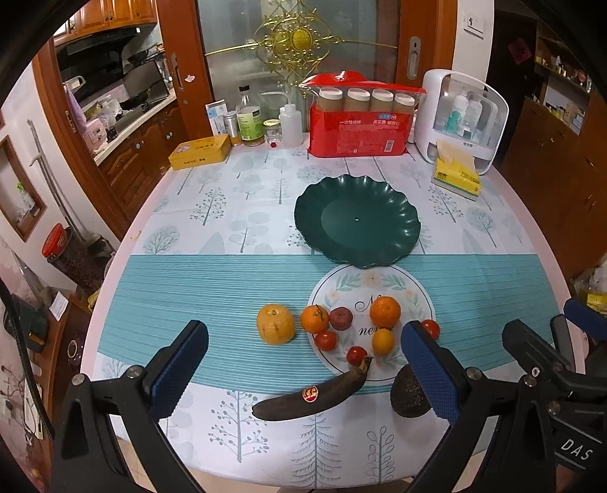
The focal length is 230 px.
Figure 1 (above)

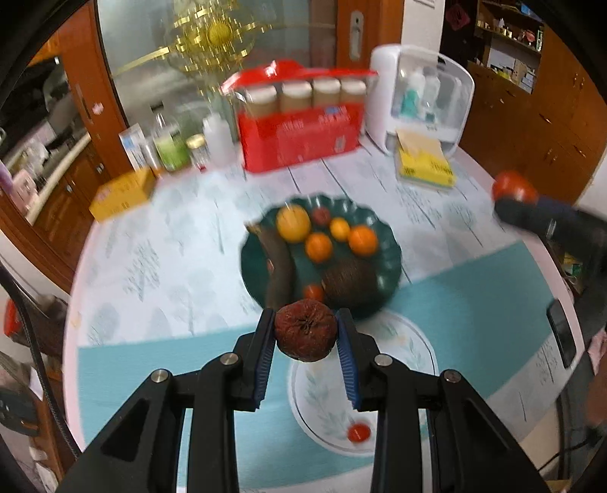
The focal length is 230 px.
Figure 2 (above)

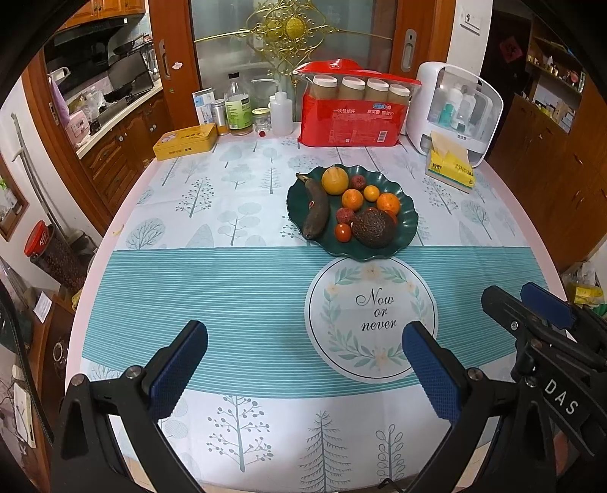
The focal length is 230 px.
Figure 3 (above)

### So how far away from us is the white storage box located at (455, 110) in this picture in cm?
About 48.2 cm from the camera.

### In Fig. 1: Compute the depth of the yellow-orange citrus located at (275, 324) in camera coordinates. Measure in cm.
Somewhere near 28.1 cm.

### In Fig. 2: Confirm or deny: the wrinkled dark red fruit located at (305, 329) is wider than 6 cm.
no

